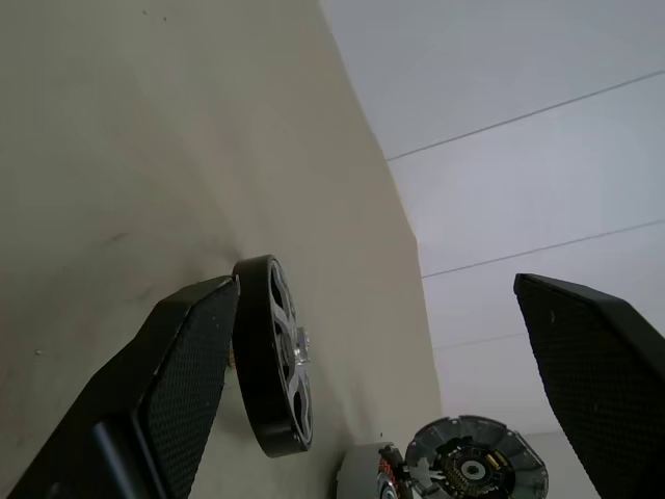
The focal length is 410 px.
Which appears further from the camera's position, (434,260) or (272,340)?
(434,260)

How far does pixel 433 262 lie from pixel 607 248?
34.6cm

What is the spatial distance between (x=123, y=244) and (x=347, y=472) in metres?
0.187

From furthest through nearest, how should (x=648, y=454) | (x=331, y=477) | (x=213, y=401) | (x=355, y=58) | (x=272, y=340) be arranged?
(x=355, y=58) → (x=331, y=477) → (x=272, y=340) → (x=213, y=401) → (x=648, y=454)

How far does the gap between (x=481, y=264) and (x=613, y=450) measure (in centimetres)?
81.0

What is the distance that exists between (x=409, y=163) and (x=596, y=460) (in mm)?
673

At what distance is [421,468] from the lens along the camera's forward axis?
27.5 cm

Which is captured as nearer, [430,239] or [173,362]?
[173,362]

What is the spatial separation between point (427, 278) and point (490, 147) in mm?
298

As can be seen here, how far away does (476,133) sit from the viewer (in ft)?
2.177

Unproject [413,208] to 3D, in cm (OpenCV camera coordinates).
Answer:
(15.1, -8.3, 77.1)

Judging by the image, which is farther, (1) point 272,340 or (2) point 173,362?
(1) point 272,340

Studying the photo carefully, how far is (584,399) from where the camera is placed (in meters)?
0.075

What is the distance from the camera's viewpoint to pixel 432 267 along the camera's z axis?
33.02 inches

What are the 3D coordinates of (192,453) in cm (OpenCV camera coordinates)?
(-2.5, 3.5, 7.2)

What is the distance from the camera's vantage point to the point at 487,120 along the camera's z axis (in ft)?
2.117

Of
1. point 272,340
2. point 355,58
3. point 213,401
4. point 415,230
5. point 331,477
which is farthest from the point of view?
point 415,230

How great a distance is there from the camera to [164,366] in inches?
2.44

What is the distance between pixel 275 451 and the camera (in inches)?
5.32

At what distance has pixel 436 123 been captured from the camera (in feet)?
2.145

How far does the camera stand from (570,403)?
80mm

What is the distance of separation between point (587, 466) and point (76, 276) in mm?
120

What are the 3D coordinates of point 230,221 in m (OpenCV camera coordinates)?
(-0.047, -0.014, 0.189)
